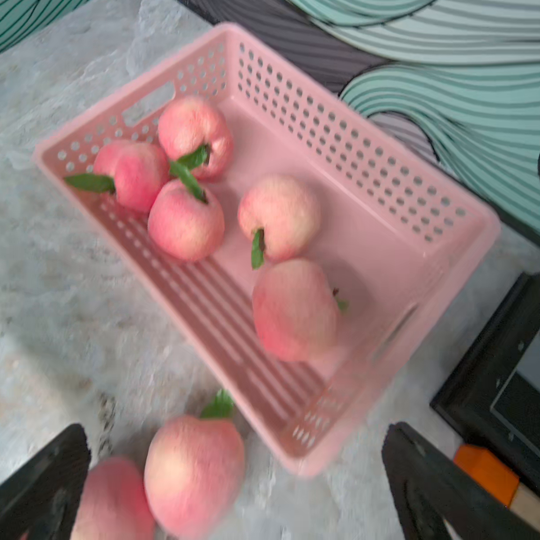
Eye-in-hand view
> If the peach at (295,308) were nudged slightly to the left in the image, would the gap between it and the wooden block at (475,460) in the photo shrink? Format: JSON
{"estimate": "no"}
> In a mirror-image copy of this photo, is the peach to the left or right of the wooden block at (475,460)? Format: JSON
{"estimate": "right"}
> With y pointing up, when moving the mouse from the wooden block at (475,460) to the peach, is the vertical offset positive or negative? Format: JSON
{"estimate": "positive"}
